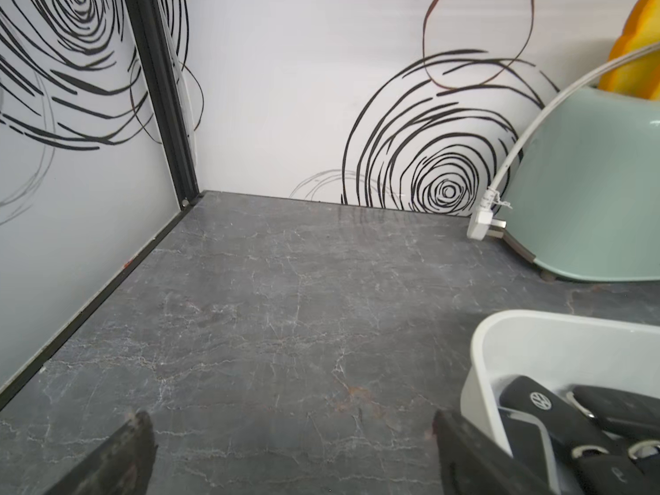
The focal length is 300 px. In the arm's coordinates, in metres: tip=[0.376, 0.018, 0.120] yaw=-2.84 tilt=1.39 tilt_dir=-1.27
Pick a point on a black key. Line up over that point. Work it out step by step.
Black key: pixel (636, 416)
Going straight down, the gripper lands: below the picture
Error right in the picture ≈ 0.224 m
Error up in the picture ≈ 0.048 m
Picture right, in the arm's axes = (cos(yaw), sin(yaw)) = (cos(-2.84), sin(-2.84)) = (-0.955, -0.297)
Picture up, in the arm's axes = (-sin(yaw), cos(yaw)) = (0.297, -0.955)
Move = error right · picture right + error up · picture up = 0.224 · (-0.955, -0.297) + 0.048 · (0.297, -0.955) = (-0.200, -0.112) m
Target = tip + move = (0.376, 0.018) + (-0.200, -0.112) = (0.176, -0.094) m
Distance to move = √((-0.200)² + (-0.112)²) = 0.229 m
Lined up before the move (within 0.02 m)? 0.229 ≥ 0.02, so no
